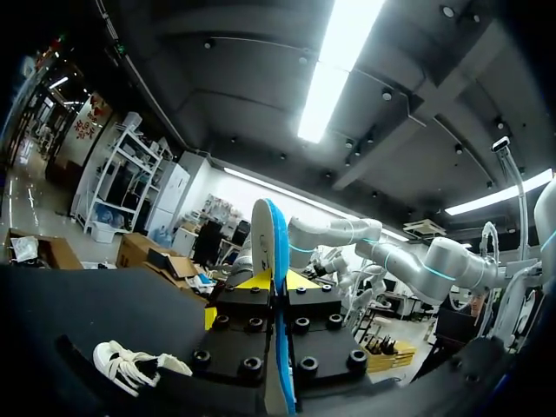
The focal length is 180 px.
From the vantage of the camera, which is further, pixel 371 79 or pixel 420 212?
pixel 420 212

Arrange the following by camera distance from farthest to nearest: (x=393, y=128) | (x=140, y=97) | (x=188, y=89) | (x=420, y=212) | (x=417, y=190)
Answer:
(x=420, y=212) → (x=417, y=190) → (x=188, y=89) → (x=140, y=97) → (x=393, y=128)

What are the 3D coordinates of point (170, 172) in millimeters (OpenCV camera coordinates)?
(-2434, -705, 3543)

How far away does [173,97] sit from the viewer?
273.5cm

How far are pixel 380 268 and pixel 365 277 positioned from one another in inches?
5.47

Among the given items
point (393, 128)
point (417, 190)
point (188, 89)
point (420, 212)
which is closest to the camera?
point (393, 128)

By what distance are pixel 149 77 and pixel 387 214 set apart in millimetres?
6350

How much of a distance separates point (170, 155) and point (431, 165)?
550.9 centimetres

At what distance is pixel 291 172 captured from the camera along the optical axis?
470.8cm

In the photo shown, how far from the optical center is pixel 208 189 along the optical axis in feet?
16.484

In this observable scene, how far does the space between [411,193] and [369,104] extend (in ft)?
9.308

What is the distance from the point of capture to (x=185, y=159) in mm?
4573

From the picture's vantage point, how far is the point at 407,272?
411mm

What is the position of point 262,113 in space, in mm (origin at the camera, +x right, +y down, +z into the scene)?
(-335, -1778, 3286)

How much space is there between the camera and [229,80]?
8.621 feet

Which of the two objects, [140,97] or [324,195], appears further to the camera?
[324,195]

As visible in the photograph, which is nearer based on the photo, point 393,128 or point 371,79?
point 371,79

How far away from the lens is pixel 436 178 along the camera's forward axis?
282.5 cm

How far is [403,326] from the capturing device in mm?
3062

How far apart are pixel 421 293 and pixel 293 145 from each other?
401.7cm

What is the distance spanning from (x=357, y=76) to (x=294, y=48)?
903 mm

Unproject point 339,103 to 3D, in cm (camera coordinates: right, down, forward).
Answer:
(92.4, -156.3, 245.4)

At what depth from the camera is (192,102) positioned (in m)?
3.308
